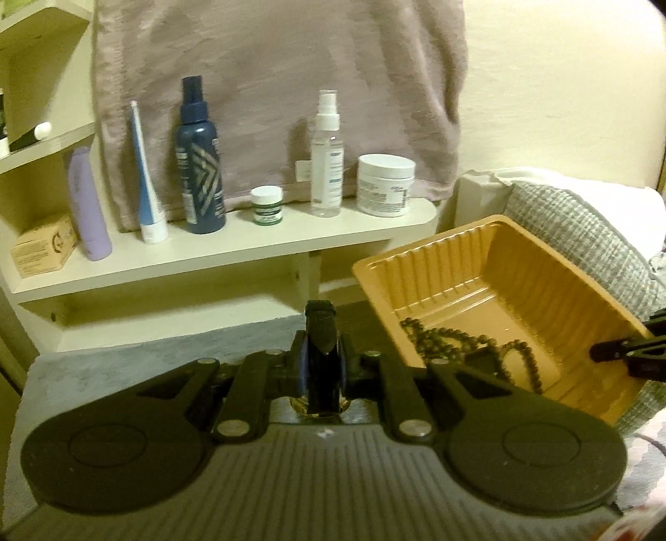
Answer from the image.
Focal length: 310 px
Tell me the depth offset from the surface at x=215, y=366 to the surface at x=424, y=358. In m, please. 0.177 metres
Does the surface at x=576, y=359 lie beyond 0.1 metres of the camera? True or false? true
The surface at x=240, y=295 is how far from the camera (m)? 0.358 metres
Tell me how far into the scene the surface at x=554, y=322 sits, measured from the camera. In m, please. 0.257 metres
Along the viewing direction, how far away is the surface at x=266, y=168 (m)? 0.310 metres
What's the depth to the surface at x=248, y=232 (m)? 0.286 metres
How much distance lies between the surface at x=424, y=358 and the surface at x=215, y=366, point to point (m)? 0.223 metres
